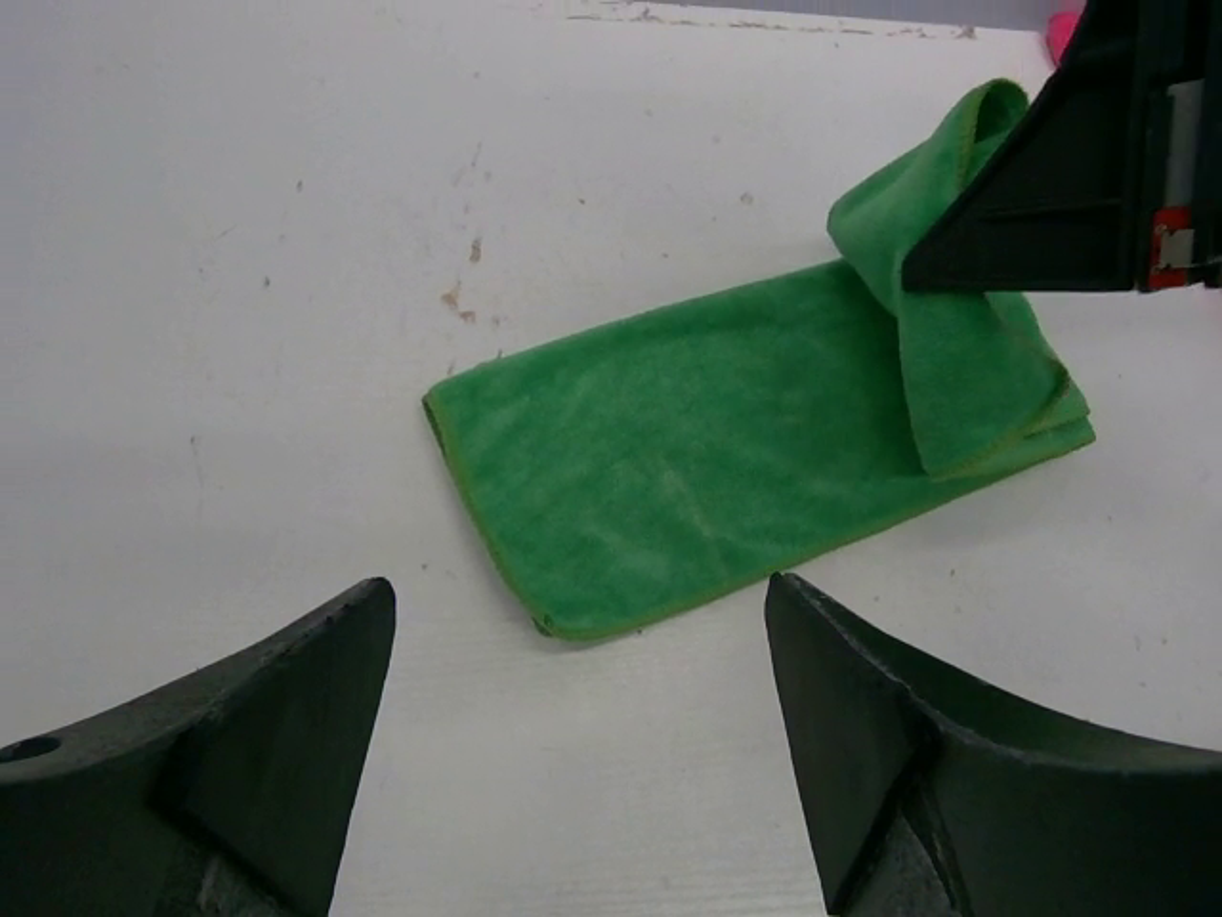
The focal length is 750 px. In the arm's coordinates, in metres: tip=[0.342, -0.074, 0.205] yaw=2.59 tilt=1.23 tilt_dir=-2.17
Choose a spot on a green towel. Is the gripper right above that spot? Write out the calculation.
Green towel: pixel (726, 461)
Where the gripper would land: (549, 684)
Offset right in the picture: about 0.084 m
Offset up in the picture: about 0.107 m
Picture right, in the arm's axes = (cos(yaw), sin(yaw)) = (cos(2.59), sin(2.59)) = (-0.852, 0.524)
Picture up, in the arm's axes = (-sin(yaw), cos(yaw)) = (-0.524, -0.852)
Move = offset right * picture right + offset up * picture up = 0.084 * (-0.852, 0.524) + 0.107 * (-0.524, -0.852) = (-0.128, -0.047) m
Target = tip + move = (0.342, -0.074) + (-0.128, -0.047) = (0.214, -0.121) m
Length of the move = sqrt((-0.128)^2 + (-0.047)^2) = 0.136 m
Lined up (within 0.02 m)? 0.136 >= 0.02, so no
